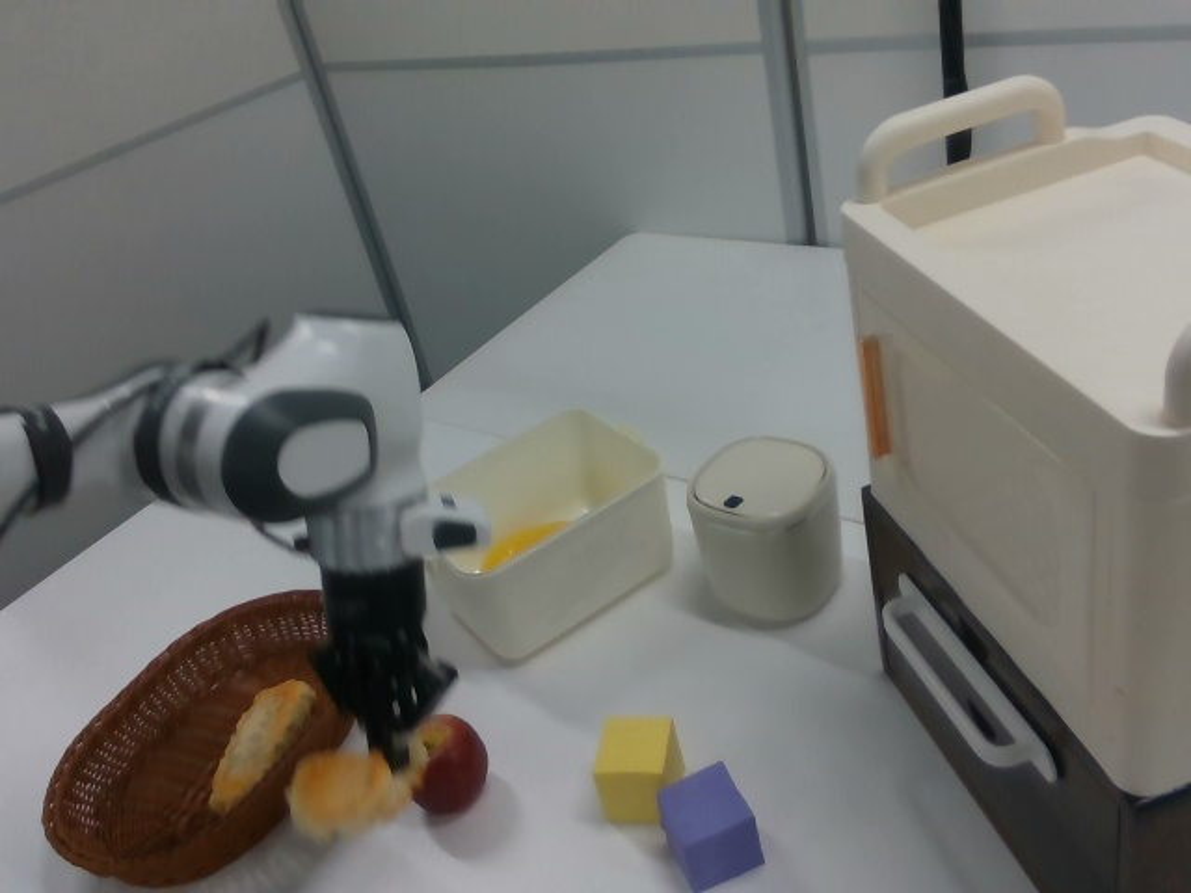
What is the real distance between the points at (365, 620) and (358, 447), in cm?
14.4
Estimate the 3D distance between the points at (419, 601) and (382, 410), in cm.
15.4
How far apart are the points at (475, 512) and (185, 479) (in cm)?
20.6
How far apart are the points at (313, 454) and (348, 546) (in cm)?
10.2
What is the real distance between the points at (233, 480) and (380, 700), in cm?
23.8
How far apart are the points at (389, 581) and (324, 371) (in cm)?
16.4
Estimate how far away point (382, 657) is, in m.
0.831
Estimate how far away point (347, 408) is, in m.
0.723
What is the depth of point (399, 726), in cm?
84.3
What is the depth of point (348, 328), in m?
0.743
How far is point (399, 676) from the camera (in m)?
0.831
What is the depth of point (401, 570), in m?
0.819
